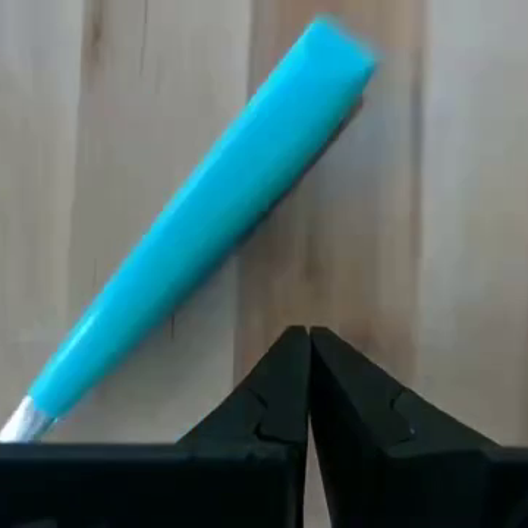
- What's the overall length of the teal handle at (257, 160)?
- 10.7 cm
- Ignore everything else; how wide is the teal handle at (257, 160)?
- 1.7 cm
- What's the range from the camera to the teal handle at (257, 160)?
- 10.1 cm
